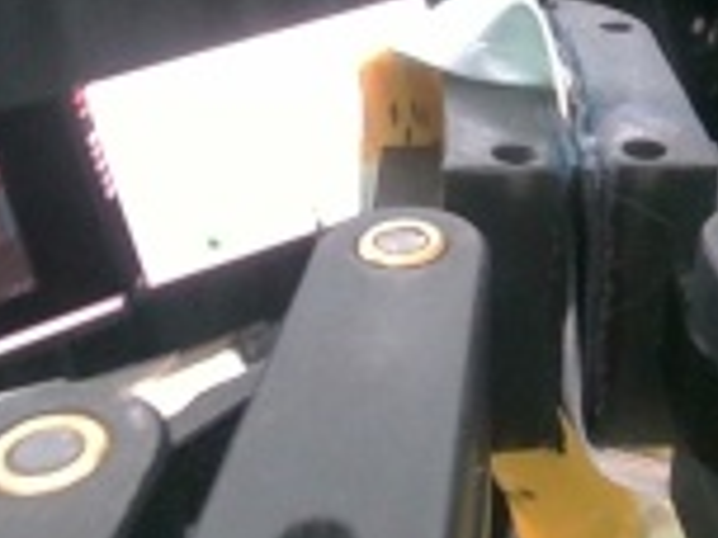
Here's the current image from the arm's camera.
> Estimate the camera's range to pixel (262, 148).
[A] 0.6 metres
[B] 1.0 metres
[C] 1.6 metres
[C] 1.6 metres
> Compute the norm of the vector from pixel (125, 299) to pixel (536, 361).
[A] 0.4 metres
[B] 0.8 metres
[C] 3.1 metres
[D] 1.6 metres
[D] 1.6 metres
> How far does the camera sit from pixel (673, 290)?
0.1 metres
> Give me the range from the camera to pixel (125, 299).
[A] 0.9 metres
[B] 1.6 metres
[B] 1.6 metres
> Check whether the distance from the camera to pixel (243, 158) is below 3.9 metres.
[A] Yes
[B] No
[A] Yes
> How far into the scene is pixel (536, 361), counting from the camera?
0.1 metres
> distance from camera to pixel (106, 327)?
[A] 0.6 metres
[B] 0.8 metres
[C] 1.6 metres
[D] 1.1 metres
[C] 1.6 metres
